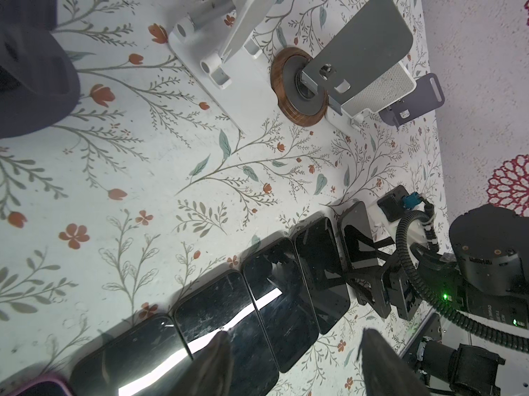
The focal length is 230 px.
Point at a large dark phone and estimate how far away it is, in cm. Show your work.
Location: (271, 269)
Edges: (264, 248), (301, 356)
Apparent size = √((301 - 264)² + (356 - 248)²) = 114 px
True size ≈ 14.7 cm
Depth = focal length · true size / apparent size = 230 · 14.7 / 114 = 29.7 cm
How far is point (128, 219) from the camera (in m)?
0.199
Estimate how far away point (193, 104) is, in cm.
23.2
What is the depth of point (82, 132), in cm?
18.1
